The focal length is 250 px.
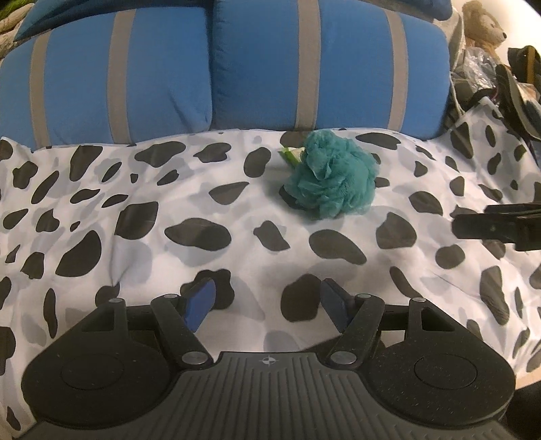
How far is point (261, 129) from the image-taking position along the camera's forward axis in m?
0.498

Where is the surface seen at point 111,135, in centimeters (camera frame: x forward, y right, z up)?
(43.0, -33.2, 18.9)

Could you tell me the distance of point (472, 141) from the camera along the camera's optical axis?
0.452 meters

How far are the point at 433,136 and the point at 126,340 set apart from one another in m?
0.730

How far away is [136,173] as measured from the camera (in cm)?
41.5

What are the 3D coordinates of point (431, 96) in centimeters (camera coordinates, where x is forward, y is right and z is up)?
(46.5, 40.3, 31.9)

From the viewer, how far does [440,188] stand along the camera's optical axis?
1.278 ft

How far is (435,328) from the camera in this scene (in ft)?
0.236

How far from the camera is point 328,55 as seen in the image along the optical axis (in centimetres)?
41.1

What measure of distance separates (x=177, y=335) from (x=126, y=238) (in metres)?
0.272

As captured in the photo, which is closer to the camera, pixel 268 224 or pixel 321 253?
pixel 321 253

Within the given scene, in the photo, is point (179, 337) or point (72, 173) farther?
point (72, 173)

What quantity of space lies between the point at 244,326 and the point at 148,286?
117mm

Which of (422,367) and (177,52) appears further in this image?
(177,52)

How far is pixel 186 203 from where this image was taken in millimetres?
339

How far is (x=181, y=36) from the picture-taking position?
375mm

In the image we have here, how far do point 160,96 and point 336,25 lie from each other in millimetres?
386
